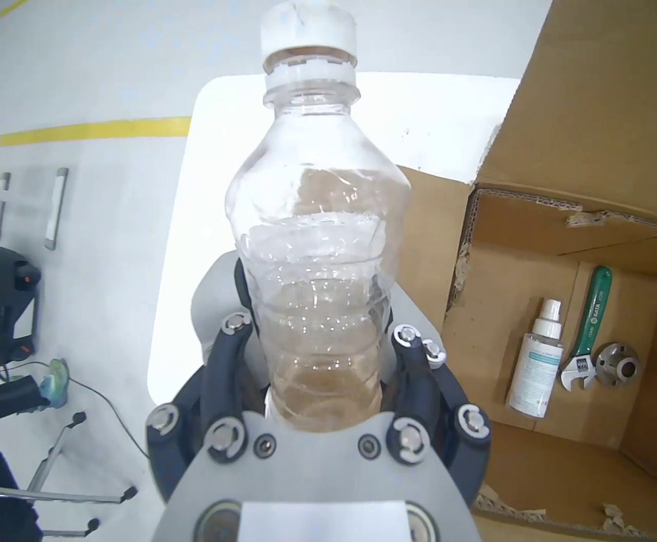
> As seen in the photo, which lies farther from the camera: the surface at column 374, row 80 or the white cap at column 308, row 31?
The surface at column 374, row 80
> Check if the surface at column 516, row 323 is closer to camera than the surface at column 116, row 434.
Yes
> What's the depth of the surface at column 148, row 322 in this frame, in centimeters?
115.1 centimeters
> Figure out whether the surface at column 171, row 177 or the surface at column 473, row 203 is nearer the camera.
The surface at column 473, row 203
